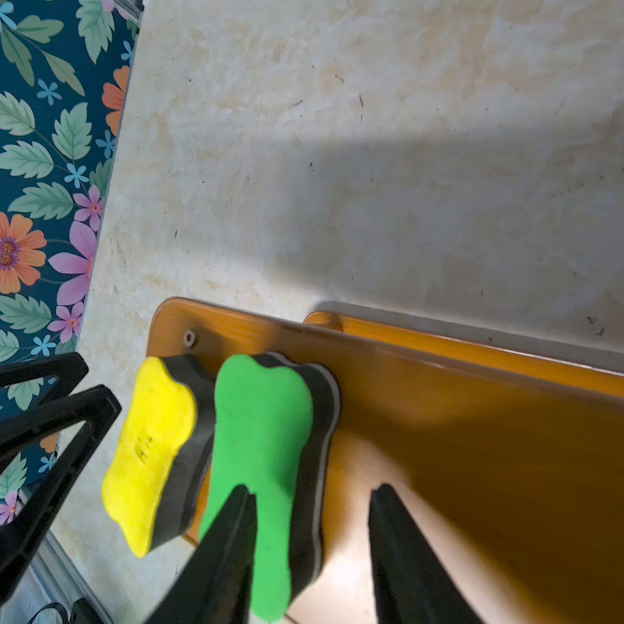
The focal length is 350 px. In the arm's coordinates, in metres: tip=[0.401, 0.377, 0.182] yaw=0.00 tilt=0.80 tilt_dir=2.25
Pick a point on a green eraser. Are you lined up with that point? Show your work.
Green eraser: at (261, 432)
Where the gripper would land if lowered straight down: (339, 478)
Gap right in the image ≈ -0.017 m
Gap up in the image ≈ 0.014 m
Image right, in the arm's axes = (cos(yaw), sin(yaw)) = (cos(0.00), sin(0.00)) = (1.000, 0.000)
Image up, in the arm's axes = (-sin(yaw), cos(yaw)) = (0.000, 1.000)
Move = gap right × image right + gap up × image up = -0.017 × (1.000, 0.000) + 0.014 × (0.000, 1.000) = (-0.017, 0.014) m
Goal = tip + move = (0.401, 0.377) + (-0.017, 0.014) = (0.384, 0.391) m
Distance to move = √((-0.017)² + 0.014²) = 0.022 m
Lined up (within 0.02 m)? 0.022 ≥ 0.02, so no
